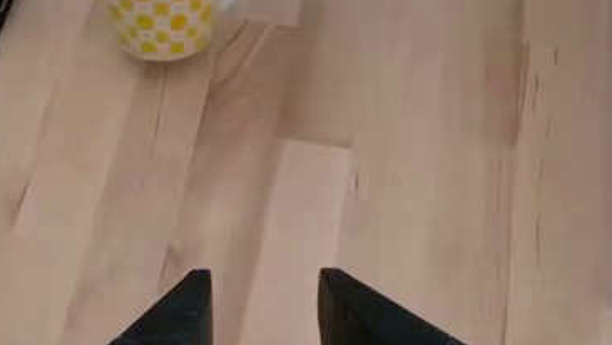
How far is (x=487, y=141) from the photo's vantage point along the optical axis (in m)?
0.34

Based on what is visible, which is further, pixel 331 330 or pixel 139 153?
pixel 139 153

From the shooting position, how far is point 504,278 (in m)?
0.32

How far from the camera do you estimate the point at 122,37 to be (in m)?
0.31

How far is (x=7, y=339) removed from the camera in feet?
0.90

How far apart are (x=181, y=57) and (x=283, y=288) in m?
0.15

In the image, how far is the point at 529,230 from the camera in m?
0.33

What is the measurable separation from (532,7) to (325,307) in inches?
13.32

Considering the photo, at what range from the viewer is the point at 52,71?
33.5 centimetres

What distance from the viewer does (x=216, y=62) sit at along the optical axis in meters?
0.35

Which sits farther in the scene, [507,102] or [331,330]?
[507,102]

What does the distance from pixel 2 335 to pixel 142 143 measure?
13.7cm

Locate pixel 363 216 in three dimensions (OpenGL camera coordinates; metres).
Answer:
(0.032, -0.026, -0.321)

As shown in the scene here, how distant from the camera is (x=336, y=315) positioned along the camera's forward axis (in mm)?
94

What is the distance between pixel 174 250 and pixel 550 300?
0.21 m

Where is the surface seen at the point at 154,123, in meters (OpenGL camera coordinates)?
(-0.094, 0.031, -0.329)

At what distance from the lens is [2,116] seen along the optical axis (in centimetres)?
32.1

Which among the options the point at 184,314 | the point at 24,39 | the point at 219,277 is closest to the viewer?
the point at 184,314

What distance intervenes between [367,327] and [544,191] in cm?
28.5

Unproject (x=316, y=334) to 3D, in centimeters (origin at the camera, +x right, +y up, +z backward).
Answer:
(0.5, -8.7, -29.5)

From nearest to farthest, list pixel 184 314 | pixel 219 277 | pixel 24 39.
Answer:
pixel 184 314 < pixel 219 277 < pixel 24 39

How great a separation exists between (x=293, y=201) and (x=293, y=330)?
0.241 feet
